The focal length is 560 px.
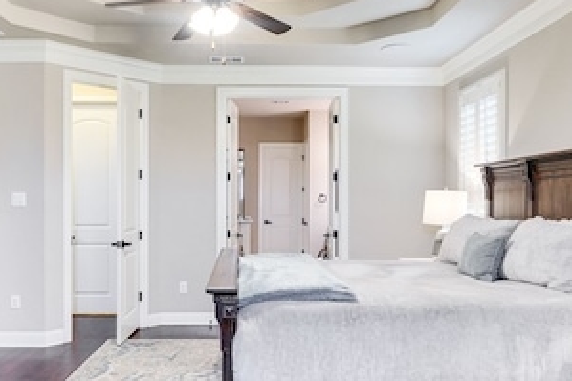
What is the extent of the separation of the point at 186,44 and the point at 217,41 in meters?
0.30

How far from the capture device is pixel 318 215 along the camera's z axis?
8422mm

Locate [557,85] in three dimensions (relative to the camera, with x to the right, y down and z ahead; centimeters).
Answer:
(175, -68, 382)

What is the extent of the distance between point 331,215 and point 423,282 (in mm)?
2561

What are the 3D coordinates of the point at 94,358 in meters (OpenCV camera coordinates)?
(-1.47, 1.29, 4.13)

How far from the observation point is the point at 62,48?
15.3ft

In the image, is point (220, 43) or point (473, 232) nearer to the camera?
point (473, 232)

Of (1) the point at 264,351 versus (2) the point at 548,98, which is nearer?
(1) the point at 264,351

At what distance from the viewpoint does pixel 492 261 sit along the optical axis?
3.36m

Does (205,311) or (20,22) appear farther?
(205,311)

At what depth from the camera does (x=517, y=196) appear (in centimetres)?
417

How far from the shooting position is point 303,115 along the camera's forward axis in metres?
8.72

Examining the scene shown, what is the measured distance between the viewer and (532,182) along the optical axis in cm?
398

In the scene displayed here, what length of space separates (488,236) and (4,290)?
3.80 m

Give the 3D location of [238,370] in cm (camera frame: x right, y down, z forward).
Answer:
(-21, 77, 236)

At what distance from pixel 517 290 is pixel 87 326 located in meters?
4.09

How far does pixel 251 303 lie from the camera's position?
251 cm

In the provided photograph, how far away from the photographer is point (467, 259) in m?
3.52

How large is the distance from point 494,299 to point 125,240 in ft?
10.6

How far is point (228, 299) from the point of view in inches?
91.4

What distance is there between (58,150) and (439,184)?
3624 mm

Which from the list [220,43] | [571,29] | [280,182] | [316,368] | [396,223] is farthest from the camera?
[280,182]

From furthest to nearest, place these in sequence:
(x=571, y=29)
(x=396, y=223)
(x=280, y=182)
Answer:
(x=280, y=182) → (x=396, y=223) → (x=571, y=29)
